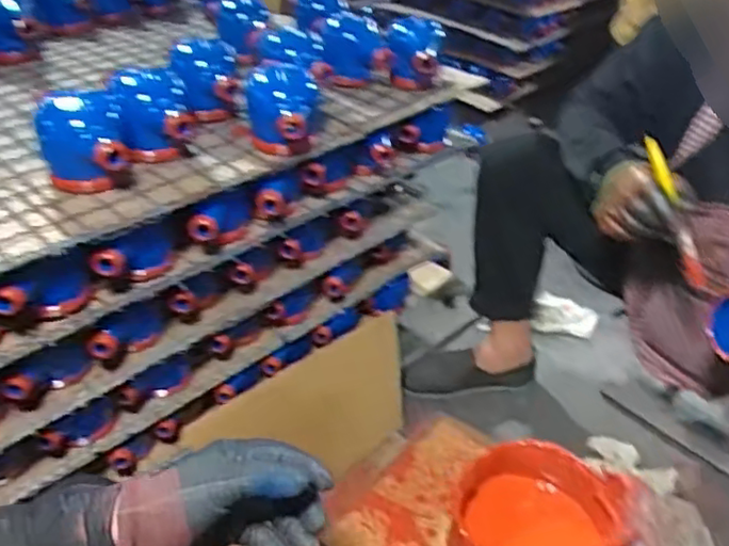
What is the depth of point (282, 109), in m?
0.73
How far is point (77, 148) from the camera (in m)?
0.61
